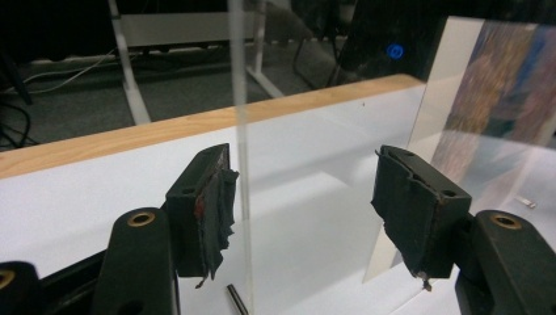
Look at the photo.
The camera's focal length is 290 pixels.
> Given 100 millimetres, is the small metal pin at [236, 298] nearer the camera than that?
No
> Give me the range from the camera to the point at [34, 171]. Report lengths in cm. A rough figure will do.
29 centimetres
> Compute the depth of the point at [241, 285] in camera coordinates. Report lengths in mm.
208 millimetres
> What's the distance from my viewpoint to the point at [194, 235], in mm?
73 millimetres
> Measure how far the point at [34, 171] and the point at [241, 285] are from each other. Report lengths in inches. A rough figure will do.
10 inches
